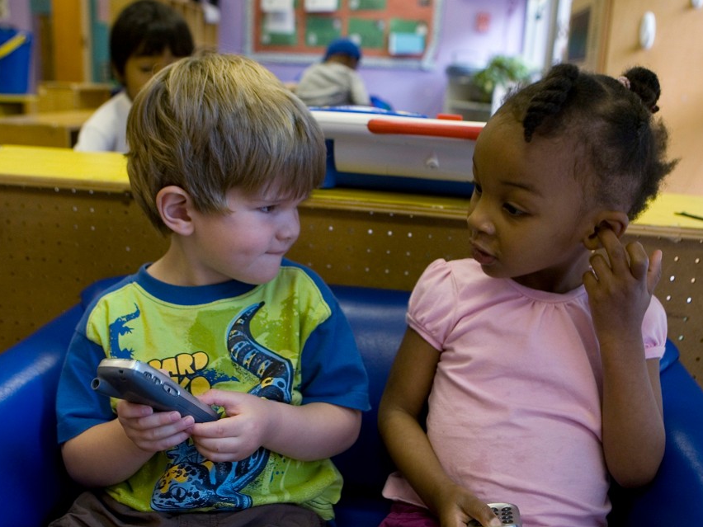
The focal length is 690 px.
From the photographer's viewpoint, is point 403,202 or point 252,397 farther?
point 403,202

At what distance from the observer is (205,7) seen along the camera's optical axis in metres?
5.62

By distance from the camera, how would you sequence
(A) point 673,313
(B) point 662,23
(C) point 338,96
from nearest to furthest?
(A) point 673,313 < (B) point 662,23 < (C) point 338,96

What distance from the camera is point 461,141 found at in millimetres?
1131

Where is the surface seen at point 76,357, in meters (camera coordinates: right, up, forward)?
(-0.38, -0.13, 0.93)

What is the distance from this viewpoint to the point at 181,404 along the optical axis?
753mm

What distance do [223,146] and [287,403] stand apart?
0.36 metres

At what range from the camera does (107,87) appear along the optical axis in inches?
168

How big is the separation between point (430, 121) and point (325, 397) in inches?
18.9

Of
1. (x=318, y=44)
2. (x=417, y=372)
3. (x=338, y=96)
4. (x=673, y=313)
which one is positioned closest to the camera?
(x=417, y=372)

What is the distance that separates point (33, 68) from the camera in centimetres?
599

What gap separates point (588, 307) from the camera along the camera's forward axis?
0.95 metres

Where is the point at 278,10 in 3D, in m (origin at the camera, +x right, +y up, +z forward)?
(-0.68, 2.33, 6.40)

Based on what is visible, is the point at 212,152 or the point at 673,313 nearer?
the point at 212,152

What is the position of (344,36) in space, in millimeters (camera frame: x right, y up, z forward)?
(-69, 2066, 6356)

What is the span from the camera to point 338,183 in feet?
4.46

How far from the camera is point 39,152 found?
5.36 feet

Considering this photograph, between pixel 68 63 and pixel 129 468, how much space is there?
287 inches

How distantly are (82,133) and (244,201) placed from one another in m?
1.42

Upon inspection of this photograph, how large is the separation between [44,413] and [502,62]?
472 cm

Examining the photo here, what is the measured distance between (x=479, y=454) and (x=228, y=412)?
35 centimetres

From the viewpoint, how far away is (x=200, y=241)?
915mm
